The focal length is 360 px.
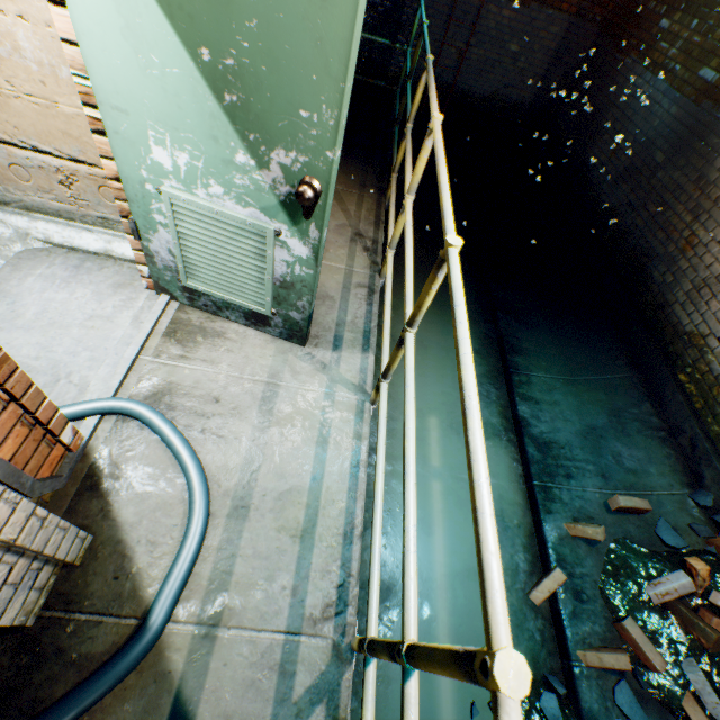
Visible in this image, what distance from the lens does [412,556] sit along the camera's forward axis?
3.83 ft

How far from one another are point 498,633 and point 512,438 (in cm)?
326

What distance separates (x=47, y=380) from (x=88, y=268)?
908 millimetres

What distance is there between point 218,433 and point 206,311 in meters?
0.91

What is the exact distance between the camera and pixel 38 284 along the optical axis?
2307 mm

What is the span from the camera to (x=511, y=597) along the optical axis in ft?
9.07

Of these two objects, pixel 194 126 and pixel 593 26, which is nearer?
pixel 194 126

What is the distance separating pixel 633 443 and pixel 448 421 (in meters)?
1.79

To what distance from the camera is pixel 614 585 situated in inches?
109

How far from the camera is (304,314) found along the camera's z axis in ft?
7.29

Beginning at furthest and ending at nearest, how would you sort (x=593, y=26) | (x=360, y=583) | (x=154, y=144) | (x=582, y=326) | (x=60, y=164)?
1. (x=593, y=26)
2. (x=582, y=326)
3. (x=360, y=583)
4. (x=60, y=164)
5. (x=154, y=144)

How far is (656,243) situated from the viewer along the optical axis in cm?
419

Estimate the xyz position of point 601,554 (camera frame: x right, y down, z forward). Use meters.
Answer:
(1.98, 1.60, 2.96)

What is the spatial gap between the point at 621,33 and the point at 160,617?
872 cm

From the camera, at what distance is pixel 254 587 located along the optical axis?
1634mm

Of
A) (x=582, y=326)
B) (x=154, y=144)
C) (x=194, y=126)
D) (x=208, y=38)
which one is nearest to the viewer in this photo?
(x=208, y=38)

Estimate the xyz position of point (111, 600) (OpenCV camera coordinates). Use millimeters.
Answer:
(-1036, 1003, 1503)

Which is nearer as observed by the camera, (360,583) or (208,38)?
(208,38)

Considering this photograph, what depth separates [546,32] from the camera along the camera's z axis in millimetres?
6219

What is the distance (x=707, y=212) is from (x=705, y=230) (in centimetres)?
20

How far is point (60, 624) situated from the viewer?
1.43 metres

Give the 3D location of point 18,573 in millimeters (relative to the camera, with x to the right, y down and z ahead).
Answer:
(-1199, 748, 1264)

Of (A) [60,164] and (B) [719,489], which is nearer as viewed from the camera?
(A) [60,164]
